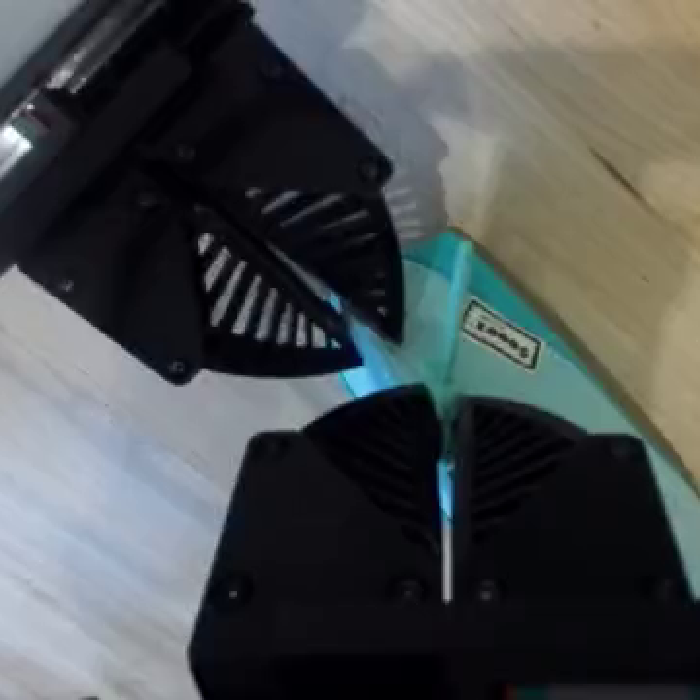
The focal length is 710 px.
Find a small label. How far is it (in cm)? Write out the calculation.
Pixel: (485, 327)
Edge pixels: (464, 313), (537, 359)
Apparent span = √((537 − 464)² + (359 − 313)²) = 86 px
Real span ≈ 3.0 cm
Distance from the camera = focal length × real span / apparent span = 710 × 3.0 / 86 = 24.8 cm
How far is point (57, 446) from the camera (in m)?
0.334
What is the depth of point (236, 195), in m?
0.187
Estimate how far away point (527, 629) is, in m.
0.102
